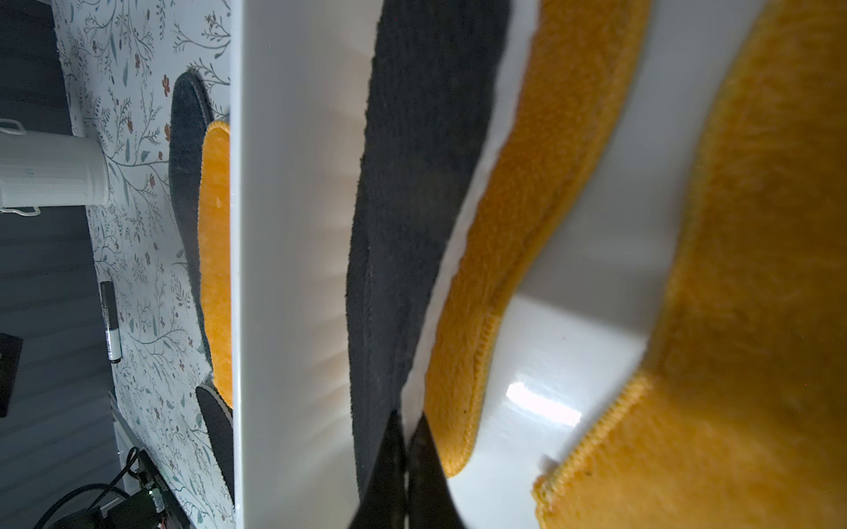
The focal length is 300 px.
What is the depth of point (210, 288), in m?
0.25
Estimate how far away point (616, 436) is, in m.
0.10
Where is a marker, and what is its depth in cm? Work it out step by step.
Location: (107, 287)
Edge pixels: (105, 281), (116, 363)
Size in the image = √((116 − 105)² + (363 − 281)²) = 83 px
True size ≈ 14.4 cm
Depth = focal length × true size / size in the image = 300 × 14.4 / 83 = 52.0 cm
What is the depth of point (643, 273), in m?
0.09
